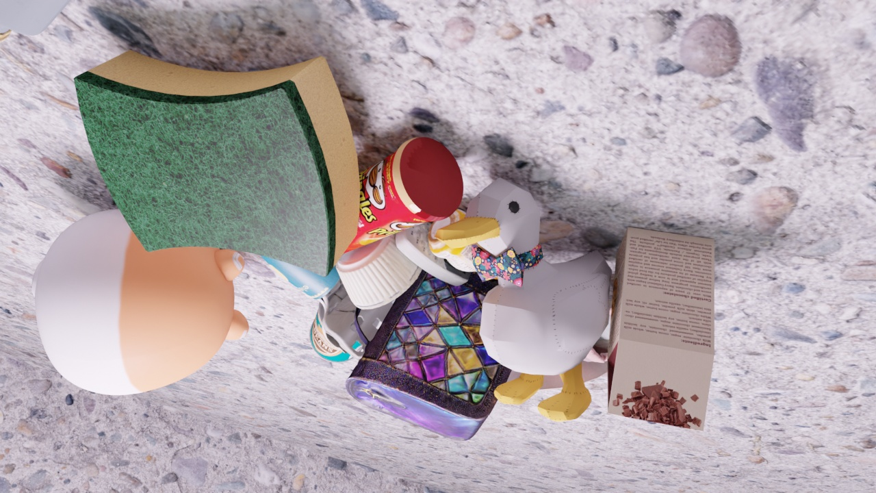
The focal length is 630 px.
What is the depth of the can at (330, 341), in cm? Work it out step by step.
Opposite edges: (309, 339), (370, 339)
Real span ≈ 10.1 cm
Span in pixels = 370 - 309 = 61 px
Distance = focal length * real span / span in pixels = 630 * 10.1 / 61 = 104.3 cm
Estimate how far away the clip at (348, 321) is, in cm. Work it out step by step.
Opposite edges: (342, 284), (316, 352)
Real span ≈ 11.1 cm
Span in pixels = sqrt((342 - 316)^2 + (352 - 284)^2) = 73 px
Distance = focal length * real span / span in pixels = 630 * 11.1 / 73 = 95.8 cm
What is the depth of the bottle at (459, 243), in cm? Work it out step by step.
Opposite edges: (428, 238), (476, 270)
Real span ≈ 7.0 cm
Span in pixels = sqrt((476 - 428)^2 + (270 - 238)^2) = 58 px
Distance = focal length * real span / span in pixels = 630 * 7.0 / 58 = 76.0 cm
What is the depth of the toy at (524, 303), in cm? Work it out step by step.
Opposite edges: (485, 187), (584, 411)
Real span ≈ 27.5 cm
Span in pixels = sqrt((584 - 485)^2 + (411 - 187)^2) = 245 px
Distance = focal length * real span / span in pixels = 630 * 27.5 / 245 = 70.7 cm
